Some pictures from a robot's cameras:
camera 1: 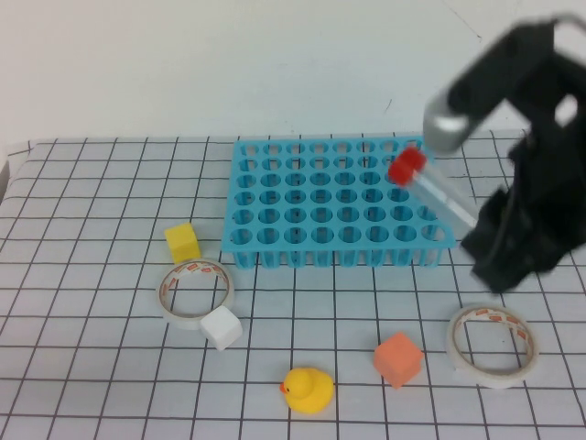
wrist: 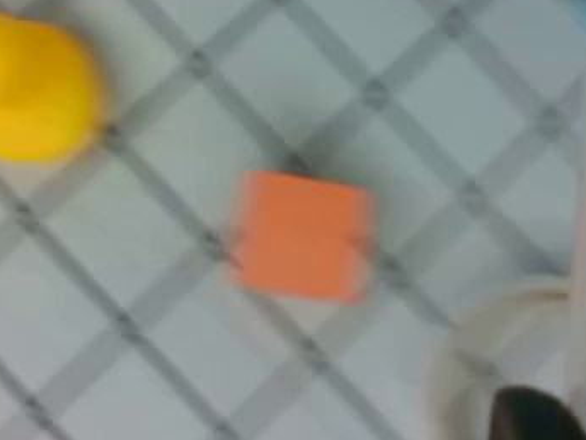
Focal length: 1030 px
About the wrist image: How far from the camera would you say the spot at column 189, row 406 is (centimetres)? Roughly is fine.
Roughly 35 cm from the viewpoint.

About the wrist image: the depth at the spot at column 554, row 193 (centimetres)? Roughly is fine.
Somewhere near 38 cm.

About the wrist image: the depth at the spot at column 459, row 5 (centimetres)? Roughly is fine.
It's roughly 38 cm from the lens.

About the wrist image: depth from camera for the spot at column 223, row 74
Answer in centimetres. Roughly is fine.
Estimated at 37 cm.

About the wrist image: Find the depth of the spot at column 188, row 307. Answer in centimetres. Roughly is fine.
I'd estimate 36 cm.

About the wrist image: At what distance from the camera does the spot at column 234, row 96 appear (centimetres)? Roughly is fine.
Looks like 37 cm.

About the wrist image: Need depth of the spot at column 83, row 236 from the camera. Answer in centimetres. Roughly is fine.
Approximately 35 cm.

